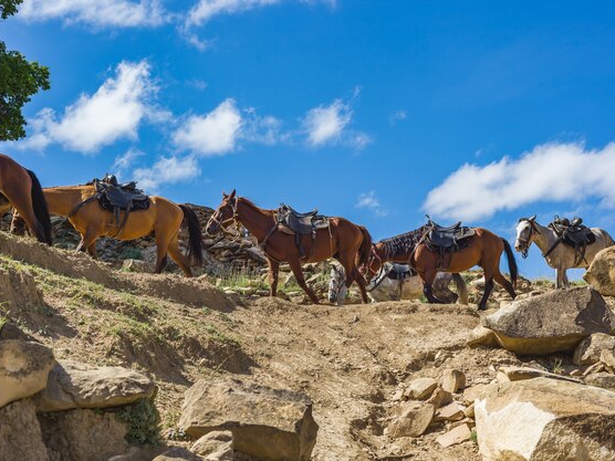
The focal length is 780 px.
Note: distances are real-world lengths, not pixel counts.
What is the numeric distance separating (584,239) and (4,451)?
18222mm

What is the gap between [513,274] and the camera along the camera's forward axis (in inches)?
796

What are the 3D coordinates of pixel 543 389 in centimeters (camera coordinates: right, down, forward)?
(260, 176, 857)

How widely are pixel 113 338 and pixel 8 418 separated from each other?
3.50m

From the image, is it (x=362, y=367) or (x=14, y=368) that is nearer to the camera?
(x=14, y=368)

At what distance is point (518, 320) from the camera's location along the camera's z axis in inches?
490

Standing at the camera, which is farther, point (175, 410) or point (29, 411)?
point (175, 410)

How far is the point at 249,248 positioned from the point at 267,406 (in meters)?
18.5

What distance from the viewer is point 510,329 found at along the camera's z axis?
40.7 ft

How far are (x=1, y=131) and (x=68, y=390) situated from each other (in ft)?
61.6

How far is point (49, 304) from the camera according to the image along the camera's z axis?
9969 millimetres

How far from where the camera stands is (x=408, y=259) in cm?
1993

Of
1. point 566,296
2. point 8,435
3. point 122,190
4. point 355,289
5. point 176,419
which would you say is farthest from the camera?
point 355,289

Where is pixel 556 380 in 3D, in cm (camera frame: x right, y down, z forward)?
(293, 177, 914)

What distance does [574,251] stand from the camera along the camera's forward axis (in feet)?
69.4

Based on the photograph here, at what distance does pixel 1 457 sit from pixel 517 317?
8.72 m

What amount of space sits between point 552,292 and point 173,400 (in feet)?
22.4

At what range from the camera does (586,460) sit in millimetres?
7793

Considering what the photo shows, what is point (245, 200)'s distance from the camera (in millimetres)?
18930

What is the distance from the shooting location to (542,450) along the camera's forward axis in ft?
25.7

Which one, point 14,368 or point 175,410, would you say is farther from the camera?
point 175,410

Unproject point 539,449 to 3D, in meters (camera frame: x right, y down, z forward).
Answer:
(2.34, 2.21, 7.85)

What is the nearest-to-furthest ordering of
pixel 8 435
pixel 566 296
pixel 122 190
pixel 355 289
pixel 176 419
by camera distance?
1. pixel 8 435
2. pixel 176 419
3. pixel 566 296
4. pixel 122 190
5. pixel 355 289
